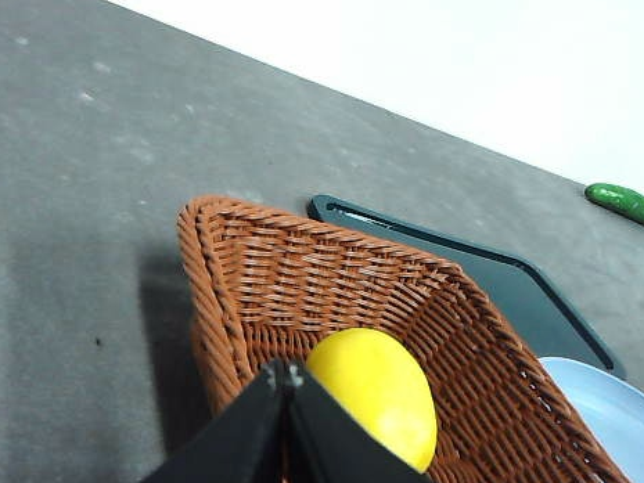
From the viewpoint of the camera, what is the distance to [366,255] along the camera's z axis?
1.185ft

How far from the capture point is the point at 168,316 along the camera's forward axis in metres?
0.322

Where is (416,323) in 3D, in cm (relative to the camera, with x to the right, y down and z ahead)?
(5.7, 5.0, 38.5)

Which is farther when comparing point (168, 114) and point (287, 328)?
point (168, 114)

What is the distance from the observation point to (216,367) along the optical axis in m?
0.220

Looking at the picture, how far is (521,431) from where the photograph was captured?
1.057ft

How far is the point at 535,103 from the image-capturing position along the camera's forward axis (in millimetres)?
974

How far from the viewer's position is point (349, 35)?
817 mm

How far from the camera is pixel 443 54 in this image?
877 mm

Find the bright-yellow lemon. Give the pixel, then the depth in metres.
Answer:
(378, 393), 0.251 metres

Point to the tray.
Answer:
(482, 274)

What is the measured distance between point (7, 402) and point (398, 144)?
62.4 cm

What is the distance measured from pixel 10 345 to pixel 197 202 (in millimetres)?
103

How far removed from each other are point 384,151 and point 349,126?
5.4 cm

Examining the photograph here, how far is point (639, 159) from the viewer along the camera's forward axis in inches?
43.61

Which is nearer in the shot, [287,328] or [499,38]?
[287,328]

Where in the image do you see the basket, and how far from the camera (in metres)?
[288,269], 0.341 metres

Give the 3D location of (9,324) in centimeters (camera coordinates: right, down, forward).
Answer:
(-13.6, 3.6, 26.7)

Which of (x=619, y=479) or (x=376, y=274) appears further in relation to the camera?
(x=376, y=274)

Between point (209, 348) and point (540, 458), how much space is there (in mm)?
181
